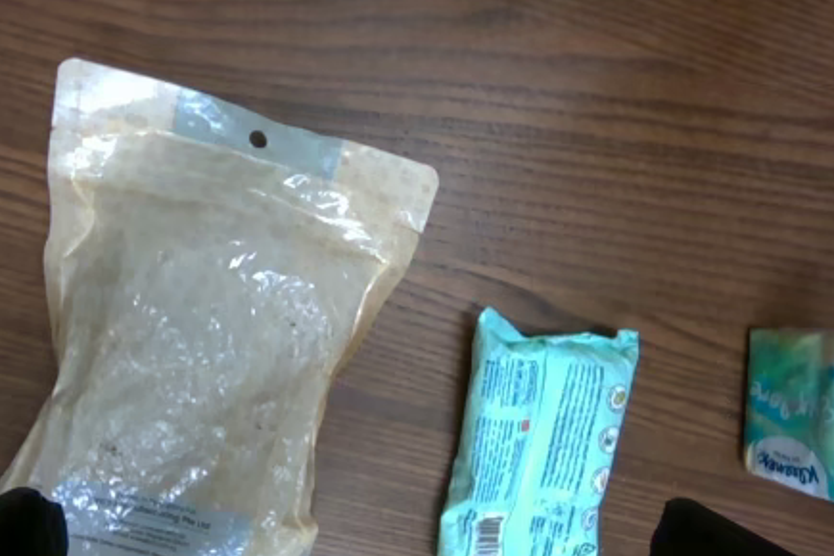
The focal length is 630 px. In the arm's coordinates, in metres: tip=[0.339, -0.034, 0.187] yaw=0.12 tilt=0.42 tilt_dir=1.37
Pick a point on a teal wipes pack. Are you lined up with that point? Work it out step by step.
Teal wipes pack: pixel (551, 380)
Going straight down, the gripper lands at: (291, 366)
Offset right in the picture ≈ 0.115 m
Offset up in the picture ≈ -0.008 m
Picture right, in the arm's axes = (cos(yaw), sin(yaw)) = (cos(0.12), sin(0.12)) = (0.993, 0.120)
Picture up, in the arm's axes = (-sin(yaw), cos(yaw)) = (-0.120, 0.993)
Move = offset right × picture right + offset up × picture up = 0.115 × (0.993, 0.120) + (-0.008) × (-0.120, 0.993) = (0.115, 0.006) m
New position = tip + move = (0.339, -0.034) + (0.115, 0.006) = (0.454, -0.028) m
Length of the move = √(0.115² + 0.006²) = 0.115 m
Lined up (within 0.02 m)? 0.115 ≥ 0.02, so no
